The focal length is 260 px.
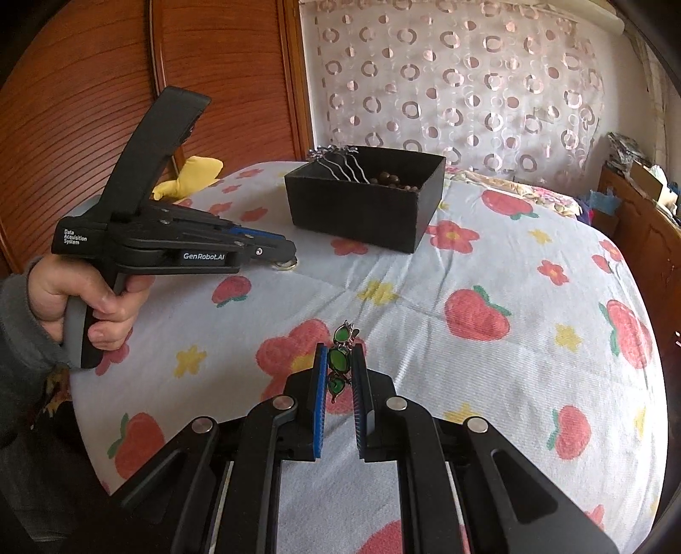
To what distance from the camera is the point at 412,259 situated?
0.208 m

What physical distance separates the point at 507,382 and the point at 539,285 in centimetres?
10.4

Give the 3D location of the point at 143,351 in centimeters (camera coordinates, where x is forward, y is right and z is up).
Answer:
(15.6, -15.1, -4.9)

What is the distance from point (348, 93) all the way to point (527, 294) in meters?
2.230

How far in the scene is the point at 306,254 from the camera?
226 mm

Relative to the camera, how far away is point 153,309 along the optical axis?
7.49 inches

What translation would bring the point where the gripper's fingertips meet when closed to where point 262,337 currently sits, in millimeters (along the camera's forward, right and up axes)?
(33, -51, 4)

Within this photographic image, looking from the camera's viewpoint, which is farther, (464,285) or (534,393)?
(464,285)

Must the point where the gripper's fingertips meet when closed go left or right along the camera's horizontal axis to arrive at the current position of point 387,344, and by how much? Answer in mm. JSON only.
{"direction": "right", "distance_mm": 28}

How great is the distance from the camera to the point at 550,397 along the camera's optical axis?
0.347 feet

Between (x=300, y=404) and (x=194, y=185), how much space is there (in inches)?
29.93

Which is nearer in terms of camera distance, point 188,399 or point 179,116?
point 179,116

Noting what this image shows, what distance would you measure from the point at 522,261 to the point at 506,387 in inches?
5.21

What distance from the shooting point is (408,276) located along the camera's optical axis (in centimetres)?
19.3

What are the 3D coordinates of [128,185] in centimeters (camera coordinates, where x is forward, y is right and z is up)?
(9.5, -10.9, 5.3)

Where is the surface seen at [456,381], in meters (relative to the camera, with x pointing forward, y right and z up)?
(0.127, 0.064, -0.051)

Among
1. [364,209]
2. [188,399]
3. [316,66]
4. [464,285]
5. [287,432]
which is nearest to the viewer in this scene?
[287,432]

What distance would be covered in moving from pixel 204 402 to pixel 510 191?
1297mm

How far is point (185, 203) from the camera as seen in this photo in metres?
0.374

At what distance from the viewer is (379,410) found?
0.073 meters

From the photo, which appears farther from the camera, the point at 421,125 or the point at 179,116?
the point at 421,125

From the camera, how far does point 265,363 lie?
14.7 cm

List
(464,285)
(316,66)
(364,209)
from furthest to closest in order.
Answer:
(316,66)
(364,209)
(464,285)

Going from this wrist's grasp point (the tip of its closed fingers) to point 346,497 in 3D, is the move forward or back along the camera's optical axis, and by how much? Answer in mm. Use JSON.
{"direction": "back", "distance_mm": 40}

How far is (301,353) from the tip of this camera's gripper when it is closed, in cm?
3.2

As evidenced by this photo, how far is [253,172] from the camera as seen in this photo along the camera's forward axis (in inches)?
17.72

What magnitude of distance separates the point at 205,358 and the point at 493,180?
1371mm
